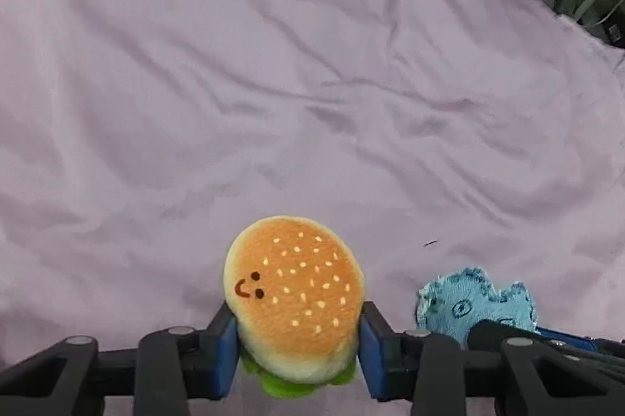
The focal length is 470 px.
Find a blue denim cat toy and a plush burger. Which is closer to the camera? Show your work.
Blue denim cat toy: at (474, 307), depth ≈ 20.5 cm
Plush burger: at (294, 302), depth ≈ 13.2 cm
Depths: 13.2 < 20.5
Closer to the camera: plush burger
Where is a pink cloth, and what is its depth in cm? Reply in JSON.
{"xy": [243, 97], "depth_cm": 26.6}
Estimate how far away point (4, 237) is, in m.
0.195
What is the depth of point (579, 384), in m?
0.076
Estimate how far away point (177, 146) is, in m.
0.242
